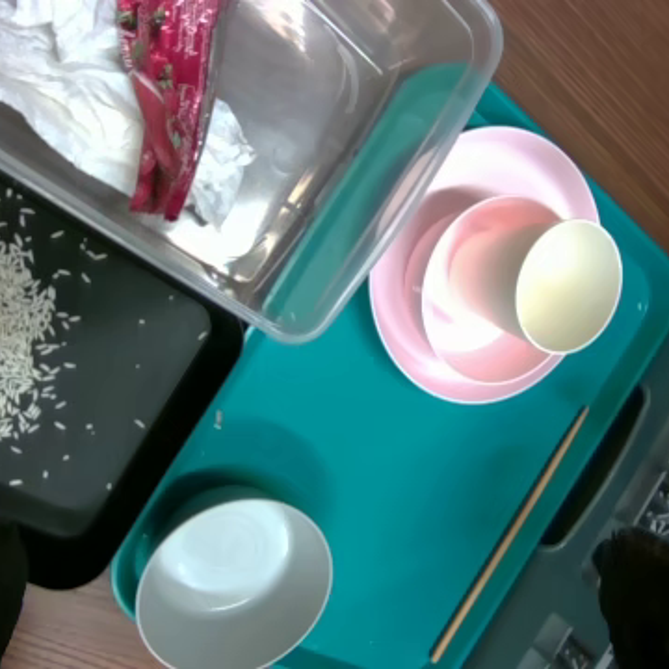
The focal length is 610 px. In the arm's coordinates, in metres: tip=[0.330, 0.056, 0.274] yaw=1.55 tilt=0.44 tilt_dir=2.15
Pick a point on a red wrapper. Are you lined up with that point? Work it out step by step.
Red wrapper: at (168, 26)
Spot straight below the gripper: (138, 298)
Error right in the image ≈ 0.014 m
Error up in the image ≈ 0.134 m
Image right, in the arm's axes = (cos(yaw), sin(yaw)) = (cos(1.55), sin(1.55)) = (0.021, 1.000)
Image up, in the arm's axes = (-sin(yaw), cos(yaw)) = (-1.000, 0.021)
Move = error right · image right + error up · image up = 0.014 · (0.021, 1.000) + 0.134 · (-1.000, 0.021) = (-0.134, 0.017) m
New position = tip + move = (0.330, 0.056) + (-0.134, 0.017) = (0.196, 0.073) m
Distance to move = √((-0.134)² + 0.017²) = 0.135 m
Lined up (within 0.02 m)? 0.135 ≥ 0.02, so no
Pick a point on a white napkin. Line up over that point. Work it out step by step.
White napkin: at (23, 54)
Spot straight below the gripper: (138, 298)
Error right in the image ≈ -0.050 m
Error up in the image ≈ 0.120 m
Image right, in the arm's axes = (cos(yaw), sin(yaw)) = (cos(1.55), sin(1.55)) = (0.021, 1.000)
Image up, in the arm's axes = (-sin(yaw), cos(yaw)) = (-1.000, 0.021)
Move = error right · image right + error up · image up = -0.050 · (0.021, 1.000) + 0.120 · (-1.000, 0.021) = (-0.121, -0.047) m
New position = tip + move = (0.330, 0.056) + (-0.121, -0.047) = (0.209, 0.009) m
Distance to move = √((-0.121)² + (-0.047)²) = 0.130 m
Lined up already (within 0.02 m)? 0.130 ≥ 0.02, so no
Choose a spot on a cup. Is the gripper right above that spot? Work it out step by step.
Cup: at (534, 275)
Spot straight below the gripper: (138, 298)
Error right in the image ≈ 0.203 m
Error up in the image ≈ 0.017 m
Image right, in the arm's axes = (cos(yaw), sin(yaw)) = (cos(1.55), sin(1.55)) = (0.021, 1.000)
Image up, in the arm's axes = (-sin(yaw), cos(yaw)) = (-1.000, 0.021)
Move = error right · image right + error up · image up = 0.203 · (0.021, 1.000) + 0.017 · (-1.000, 0.021) = (-0.013, 0.203) m
New position = tip + move = (0.330, 0.056) + (-0.013, 0.203) = (0.317, 0.259) m
Distance to move = √((-0.013)² + 0.203²) = 0.203 m
Lined up (within 0.02 m)? 0.203 ≥ 0.02, so no
